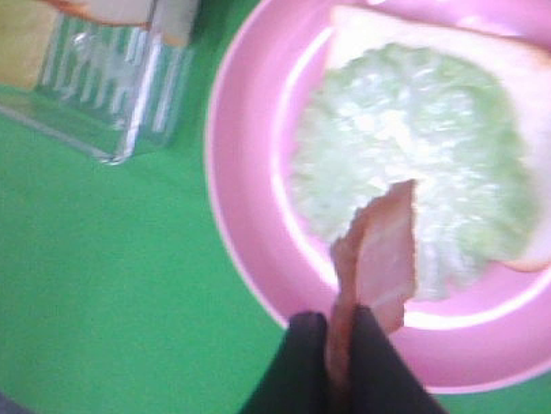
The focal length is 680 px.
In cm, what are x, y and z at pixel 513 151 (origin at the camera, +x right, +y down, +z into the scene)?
(10.2, -2.4, 28.5)

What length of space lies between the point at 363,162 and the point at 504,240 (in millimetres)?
72

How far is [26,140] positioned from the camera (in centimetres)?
44.7

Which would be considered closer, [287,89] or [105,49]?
[287,89]

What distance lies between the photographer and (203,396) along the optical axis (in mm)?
407

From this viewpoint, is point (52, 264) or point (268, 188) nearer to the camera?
point (268, 188)

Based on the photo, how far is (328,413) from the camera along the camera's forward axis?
0.325ft

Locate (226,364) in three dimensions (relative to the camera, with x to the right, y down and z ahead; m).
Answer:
(-0.028, 0.090, 0.397)

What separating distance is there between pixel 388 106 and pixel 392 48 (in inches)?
1.05

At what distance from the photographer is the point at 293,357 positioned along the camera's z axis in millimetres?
100

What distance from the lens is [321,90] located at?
322 millimetres

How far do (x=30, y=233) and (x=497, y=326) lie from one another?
0.979 feet

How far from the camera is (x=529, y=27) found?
294 millimetres

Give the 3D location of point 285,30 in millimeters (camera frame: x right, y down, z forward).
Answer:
(5, -90, 344)

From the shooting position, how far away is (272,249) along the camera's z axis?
0.355 metres

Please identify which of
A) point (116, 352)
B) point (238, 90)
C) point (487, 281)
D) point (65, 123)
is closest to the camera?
point (487, 281)

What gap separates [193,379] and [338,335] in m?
0.319

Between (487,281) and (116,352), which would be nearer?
(487,281)

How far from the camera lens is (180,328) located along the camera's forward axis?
16.08 inches

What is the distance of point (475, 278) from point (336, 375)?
213 mm

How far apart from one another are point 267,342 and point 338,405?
0.940 feet

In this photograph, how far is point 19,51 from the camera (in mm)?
421

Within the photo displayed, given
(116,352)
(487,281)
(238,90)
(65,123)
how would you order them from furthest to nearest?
(116,352)
(65,123)
(238,90)
(487,281)
